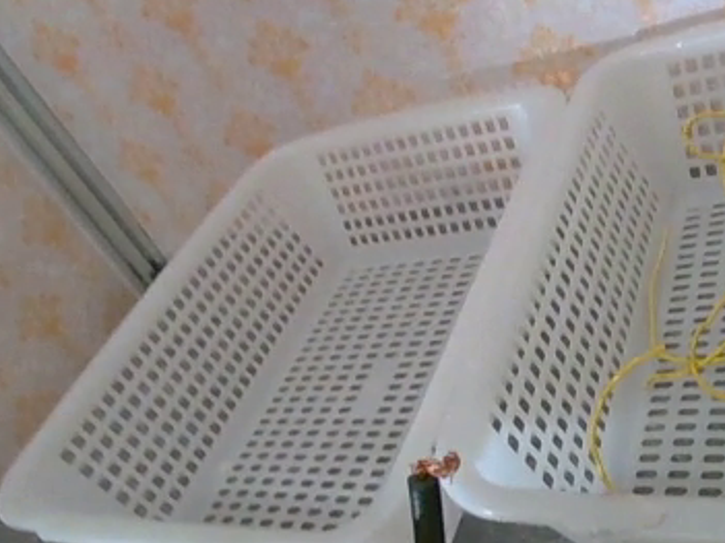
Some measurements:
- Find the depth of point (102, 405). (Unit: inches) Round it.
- 20 inches
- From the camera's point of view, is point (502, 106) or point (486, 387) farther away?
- Point (502, 106)
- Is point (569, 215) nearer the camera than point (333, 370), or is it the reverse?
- Point (569, 215)
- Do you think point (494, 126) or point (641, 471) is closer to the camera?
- Point (641, 471)
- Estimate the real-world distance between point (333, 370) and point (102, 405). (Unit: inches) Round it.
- 6 inches
